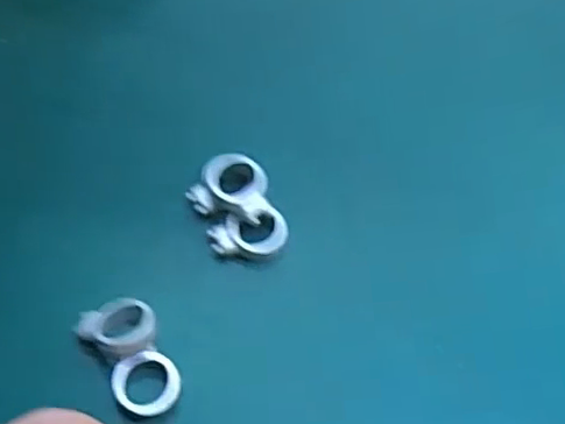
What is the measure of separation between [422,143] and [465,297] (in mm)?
113

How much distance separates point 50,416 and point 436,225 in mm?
326

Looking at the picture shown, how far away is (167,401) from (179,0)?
285 millimetres

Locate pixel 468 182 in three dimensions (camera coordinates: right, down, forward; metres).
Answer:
(0.132, -0.021, 0.497)

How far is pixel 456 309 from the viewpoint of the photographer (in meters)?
0.491

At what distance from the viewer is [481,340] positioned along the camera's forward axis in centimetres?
48.3

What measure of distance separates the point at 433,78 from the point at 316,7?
100 mm

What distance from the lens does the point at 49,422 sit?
0.769 feet

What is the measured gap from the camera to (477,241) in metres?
0.490

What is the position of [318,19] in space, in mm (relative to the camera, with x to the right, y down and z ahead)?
(26, -138, 497)

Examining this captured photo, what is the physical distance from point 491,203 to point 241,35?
21.1 centimetres

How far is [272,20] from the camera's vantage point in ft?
1.598

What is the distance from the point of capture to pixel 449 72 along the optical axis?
1.665 ft

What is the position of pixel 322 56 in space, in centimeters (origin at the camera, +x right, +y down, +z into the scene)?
(2.9, -11.3, 50.1)

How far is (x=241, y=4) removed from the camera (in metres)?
0.479

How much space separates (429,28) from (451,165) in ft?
0.335

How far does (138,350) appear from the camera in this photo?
0.943 feet

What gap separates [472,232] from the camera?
19.33 inches
